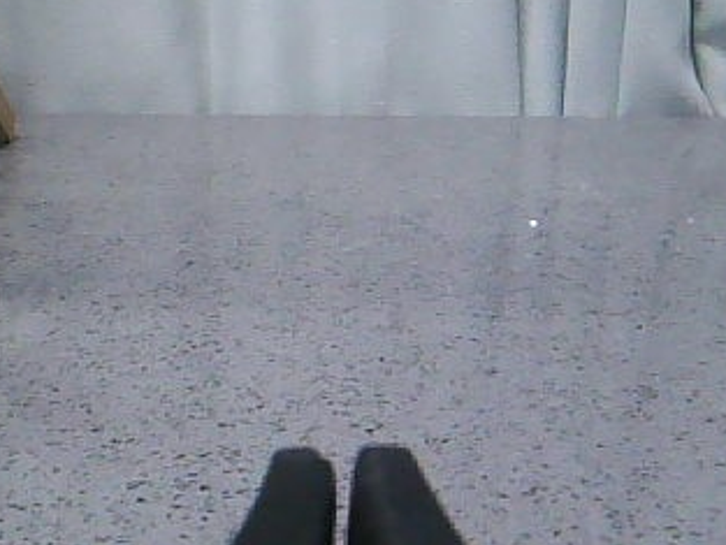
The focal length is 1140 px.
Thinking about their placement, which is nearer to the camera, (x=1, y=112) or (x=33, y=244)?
(x=33, y=244)

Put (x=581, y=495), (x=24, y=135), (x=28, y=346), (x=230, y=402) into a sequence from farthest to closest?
(x=24, y=135) > (x=28, y=346) > (x=230, y=402) > (x=581, y=495)

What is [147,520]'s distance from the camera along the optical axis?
0.303 metres

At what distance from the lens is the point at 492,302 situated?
43.6cm

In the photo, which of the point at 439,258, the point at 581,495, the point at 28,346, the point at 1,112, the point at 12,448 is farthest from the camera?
the point at 1,112

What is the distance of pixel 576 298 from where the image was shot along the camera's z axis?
44.1cm

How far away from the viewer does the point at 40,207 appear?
53.9 cm

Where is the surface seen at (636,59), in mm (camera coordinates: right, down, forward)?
(164, -128, 685)

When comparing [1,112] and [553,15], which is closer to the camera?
[1,112]

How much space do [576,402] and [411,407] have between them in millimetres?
52

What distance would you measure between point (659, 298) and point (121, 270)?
0.700 ft

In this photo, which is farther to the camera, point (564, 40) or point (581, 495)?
point (564, 40)

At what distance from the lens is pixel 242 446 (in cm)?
33.8

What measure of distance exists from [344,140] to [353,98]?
0.199ft

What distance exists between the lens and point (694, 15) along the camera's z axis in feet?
2.264

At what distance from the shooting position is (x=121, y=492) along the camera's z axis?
1.036 ft

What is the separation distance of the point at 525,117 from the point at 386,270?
26.5 centimetres

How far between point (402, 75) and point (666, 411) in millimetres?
384

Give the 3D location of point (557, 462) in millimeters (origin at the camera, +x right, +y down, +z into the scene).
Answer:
(55, 54, 330)

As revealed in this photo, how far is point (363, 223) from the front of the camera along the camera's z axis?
0.519 metres

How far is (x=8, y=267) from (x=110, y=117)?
0.247 metres

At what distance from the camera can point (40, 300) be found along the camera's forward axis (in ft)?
1.435

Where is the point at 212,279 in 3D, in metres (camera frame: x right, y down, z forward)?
(-0.060, 0.003, 0.458)
